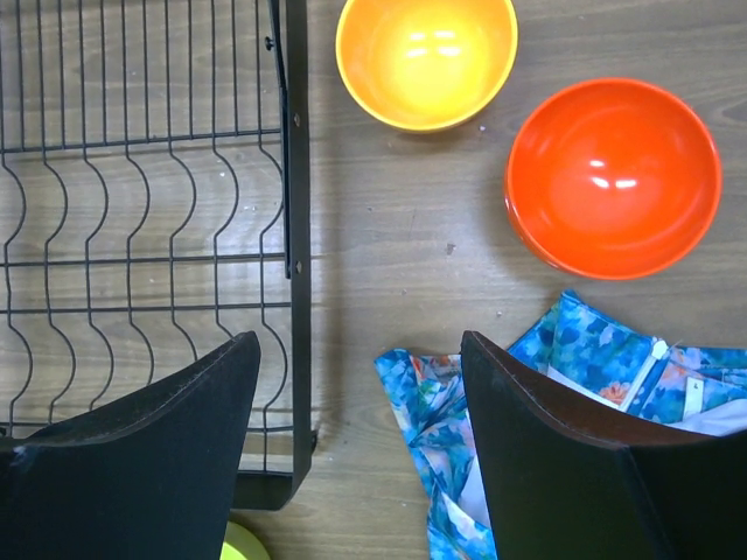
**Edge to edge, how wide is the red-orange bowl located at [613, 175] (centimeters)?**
11.4

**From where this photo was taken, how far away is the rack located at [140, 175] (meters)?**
0.367

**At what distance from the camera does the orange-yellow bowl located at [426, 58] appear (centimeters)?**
31.6

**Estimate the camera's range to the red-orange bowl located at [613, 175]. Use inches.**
10.7

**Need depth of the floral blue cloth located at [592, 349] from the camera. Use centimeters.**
28.3

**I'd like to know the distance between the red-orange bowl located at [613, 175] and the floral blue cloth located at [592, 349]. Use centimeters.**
10.6

